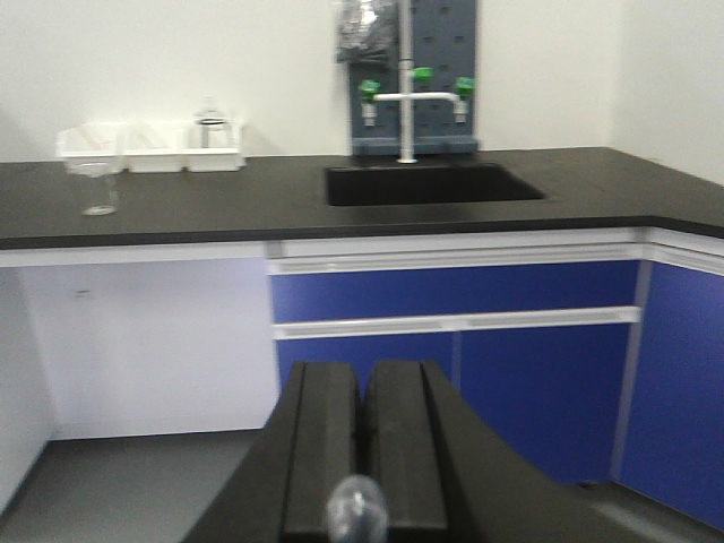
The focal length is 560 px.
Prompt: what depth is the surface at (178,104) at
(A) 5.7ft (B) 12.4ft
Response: (A)

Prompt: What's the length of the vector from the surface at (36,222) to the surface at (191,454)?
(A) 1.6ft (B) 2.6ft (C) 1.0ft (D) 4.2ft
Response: (B)

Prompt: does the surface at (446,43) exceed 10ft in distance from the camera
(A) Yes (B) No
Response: (B)

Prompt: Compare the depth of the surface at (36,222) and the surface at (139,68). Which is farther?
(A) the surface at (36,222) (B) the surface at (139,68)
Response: (B)

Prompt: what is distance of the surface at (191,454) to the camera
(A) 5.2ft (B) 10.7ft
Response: (A)

